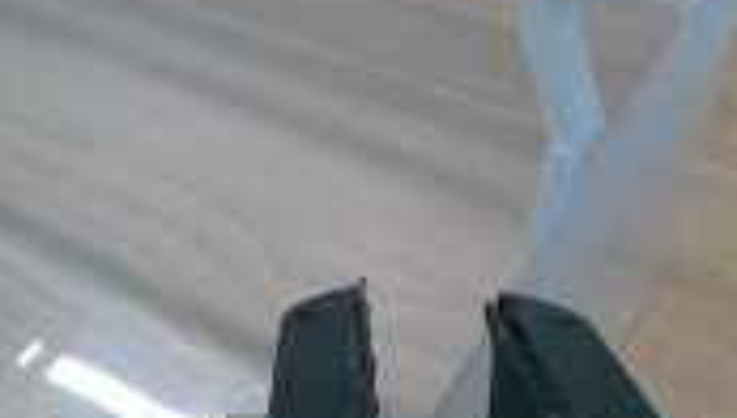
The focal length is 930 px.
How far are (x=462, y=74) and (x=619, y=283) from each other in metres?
0.099

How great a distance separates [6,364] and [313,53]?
136 mm

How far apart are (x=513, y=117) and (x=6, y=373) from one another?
0.159 m

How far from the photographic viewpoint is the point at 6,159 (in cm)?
29.4

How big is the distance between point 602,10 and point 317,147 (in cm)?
10.3

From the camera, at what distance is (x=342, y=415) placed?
80 mm

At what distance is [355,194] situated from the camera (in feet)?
0.868

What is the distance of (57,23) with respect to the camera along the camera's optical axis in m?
0.336

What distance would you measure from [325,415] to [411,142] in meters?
0.199

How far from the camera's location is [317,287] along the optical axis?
246 mm

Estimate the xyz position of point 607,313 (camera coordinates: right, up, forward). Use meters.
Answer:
(0.055, -0.024, 0.213)

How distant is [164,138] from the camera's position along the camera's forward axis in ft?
0.951

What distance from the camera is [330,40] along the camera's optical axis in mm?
309

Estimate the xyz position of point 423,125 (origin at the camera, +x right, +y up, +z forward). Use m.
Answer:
(0.016, 0.024, 0.278)

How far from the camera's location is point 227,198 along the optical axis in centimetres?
27.0

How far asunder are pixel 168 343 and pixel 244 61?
107 mm

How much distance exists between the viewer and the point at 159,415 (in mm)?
227

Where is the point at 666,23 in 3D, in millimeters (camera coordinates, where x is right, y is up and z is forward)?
(92, 56, 294)
